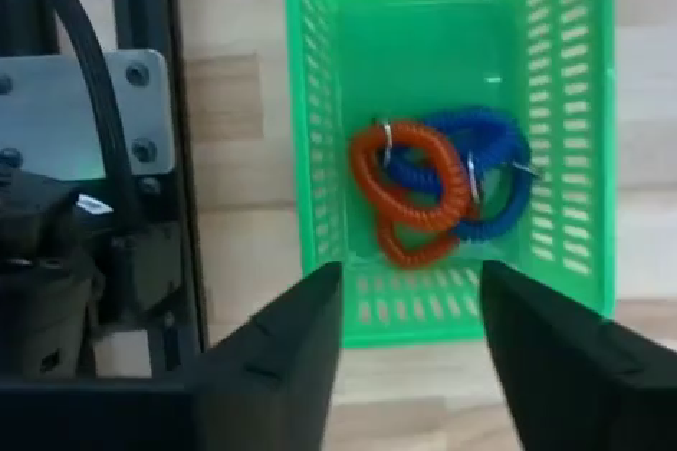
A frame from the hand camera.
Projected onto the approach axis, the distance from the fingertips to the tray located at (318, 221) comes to 6 cm.
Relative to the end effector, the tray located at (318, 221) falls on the left.
